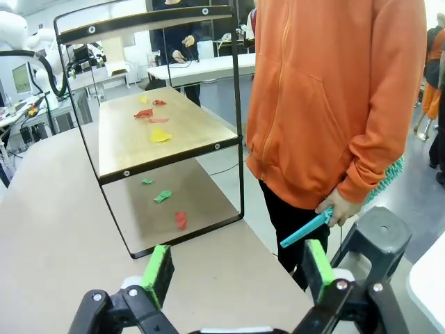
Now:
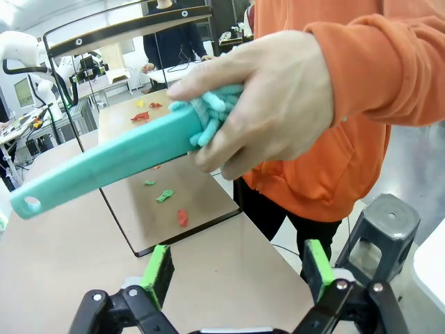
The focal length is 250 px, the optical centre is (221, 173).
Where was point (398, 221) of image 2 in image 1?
[390, 235]
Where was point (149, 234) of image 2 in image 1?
[146, 236]
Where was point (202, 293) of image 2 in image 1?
[201, 300]
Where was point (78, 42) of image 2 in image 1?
[90, 30]
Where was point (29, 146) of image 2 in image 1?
[23, 133]
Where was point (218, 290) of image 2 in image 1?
[217, 297]
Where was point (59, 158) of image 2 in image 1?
[54, 148]
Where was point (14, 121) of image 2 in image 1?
[9, 107]
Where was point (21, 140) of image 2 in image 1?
[15, 127]
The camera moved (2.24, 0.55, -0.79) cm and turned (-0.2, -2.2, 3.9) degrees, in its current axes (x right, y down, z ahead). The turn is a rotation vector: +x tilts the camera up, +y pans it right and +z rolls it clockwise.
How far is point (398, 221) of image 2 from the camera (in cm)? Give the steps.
Same point in image 1: (390, 235)
Lens distortion: too large to triangulate
Estimated depth ≈ 84.0 cm
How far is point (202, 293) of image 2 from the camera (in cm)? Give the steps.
Same point in image 1: (201, 300)
Lens distortion: too large to triangulate
Estimated depth ≈ 32.4 cm
